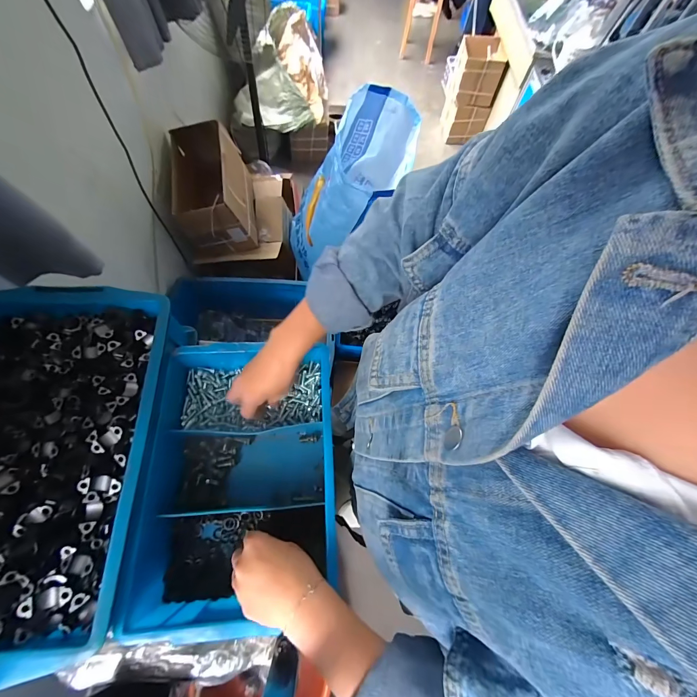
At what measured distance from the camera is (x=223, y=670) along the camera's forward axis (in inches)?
15.26

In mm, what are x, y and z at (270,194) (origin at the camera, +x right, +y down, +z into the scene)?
(-383, -762, 1533)

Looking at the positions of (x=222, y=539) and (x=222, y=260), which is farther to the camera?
(x=222, y=260)

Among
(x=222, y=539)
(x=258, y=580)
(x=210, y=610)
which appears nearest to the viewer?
(x=258, y=580)

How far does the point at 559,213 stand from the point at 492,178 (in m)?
0.07

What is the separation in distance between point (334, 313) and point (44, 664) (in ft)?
1.51

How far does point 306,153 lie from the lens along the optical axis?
86.35 inches

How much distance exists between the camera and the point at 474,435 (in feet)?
0.58

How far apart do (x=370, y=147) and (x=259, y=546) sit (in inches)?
53.19

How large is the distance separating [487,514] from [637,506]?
0.07 meters

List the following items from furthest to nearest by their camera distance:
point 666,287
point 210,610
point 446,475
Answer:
point 210,610
point 446,475
point 666,287

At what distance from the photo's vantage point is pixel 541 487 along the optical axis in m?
0.14

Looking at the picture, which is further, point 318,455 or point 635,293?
point 318,455

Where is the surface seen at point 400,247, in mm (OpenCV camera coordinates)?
(59, -115, 354)

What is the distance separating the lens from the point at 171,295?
1.29 metres

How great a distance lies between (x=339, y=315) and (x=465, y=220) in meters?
0.19

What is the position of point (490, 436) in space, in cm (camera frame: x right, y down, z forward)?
(7.7, 4.8, 16.8)

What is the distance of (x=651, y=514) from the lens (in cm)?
11.7

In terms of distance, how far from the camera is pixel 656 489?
0.12 meters

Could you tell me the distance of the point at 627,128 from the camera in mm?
151

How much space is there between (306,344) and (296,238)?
1072 mm

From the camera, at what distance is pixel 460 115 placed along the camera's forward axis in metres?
2.28

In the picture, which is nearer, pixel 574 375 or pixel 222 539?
pixel 574 375
